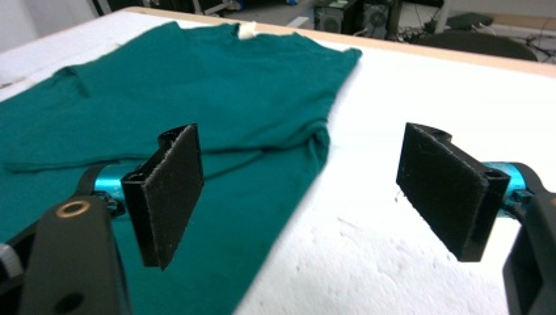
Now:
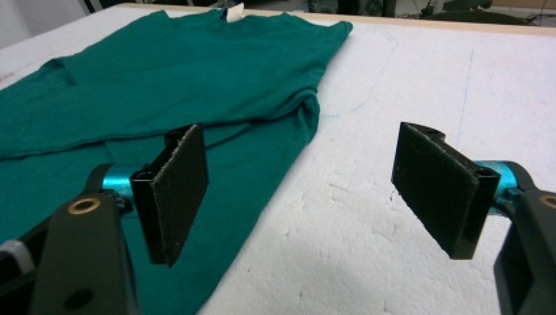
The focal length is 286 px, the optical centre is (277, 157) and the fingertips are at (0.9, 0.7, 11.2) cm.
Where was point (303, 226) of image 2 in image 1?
[313, 261]
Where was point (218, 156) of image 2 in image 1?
[230, 183]
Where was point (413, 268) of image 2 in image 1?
[416, 310]
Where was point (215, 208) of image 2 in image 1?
[229, 237]
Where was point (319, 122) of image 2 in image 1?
[329, 153]
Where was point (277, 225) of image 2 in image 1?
[288, 258]
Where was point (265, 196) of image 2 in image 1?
[276, 227]
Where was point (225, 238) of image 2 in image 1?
[239, 269]
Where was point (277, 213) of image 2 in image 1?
[288, 246]
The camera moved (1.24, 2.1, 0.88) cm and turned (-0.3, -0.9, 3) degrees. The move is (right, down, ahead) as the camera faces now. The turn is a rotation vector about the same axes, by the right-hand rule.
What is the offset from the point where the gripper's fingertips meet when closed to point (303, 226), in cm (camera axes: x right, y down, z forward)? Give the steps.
In image 1: (313, 261)
Lens distortion: small
Without the rotation = (313, 261) rotated by (0.3, 0.9, -3) degrees = (323, 257)
Disparity in y = 257 - 226 = 31 px
Pixels from centre = 257 - 157 = 100 px
Depth = (focal length * move down - pixels from centre * move ahead) / disparity = (286 * 2.1 - 100 * 0.88) / 31 = (600.6 - 88) / 31 = 512.6 / 31 = 16.5 cm
Right of the camera = (x - centre x) * depth / focal length = (303 - 277) * 16.5 / 286 = 1.5 cm
Down from the camera = (y - centre y) * depth / focal length = (226 - 157) * 16.5 / 286 = 4.0 cm
Offset = (right, down, depth) - fingertips = (1.5, 4.0, 16.5) - (0.9, 0.7, 11.2) = (0.6, 3.3, 5.3) cm
Between the fingers? no
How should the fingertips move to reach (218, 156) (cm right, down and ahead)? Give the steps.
In image 1: (230, 183)
Lens distortion: small
Without the rotation = (230, 183) rotated by (0.3, 0.9, -3) degrees = (236, 184)
Disparity in y = 184 - 156 = 28 px
Pixels from centre = 184 - 157 = 27 px
Depth = (focal length * move down - pixels from centre * move ahead) / disparity = (286 * 2.1 - 27 * 0.88) / 28 = (600.6 - 23.76) / 28 = 576.84 / 28 = 20.6 cm
Right of the camera = (x - centre x) * depth / focal length = (218 - 277) * 20.6 / 286 = -4.2 cm
Down from the camera = (y - centre y) * depth / focal length = (156 - 157) * 20.6 / 286 = -0.1 cm
Offset = (right, down, depth) - fingertips = (-4.2, -0.1, 20.6) - (0.9, 0.7, 11.2) = (-5.1, -0.8, 9.4) cm
Between the fingers? no
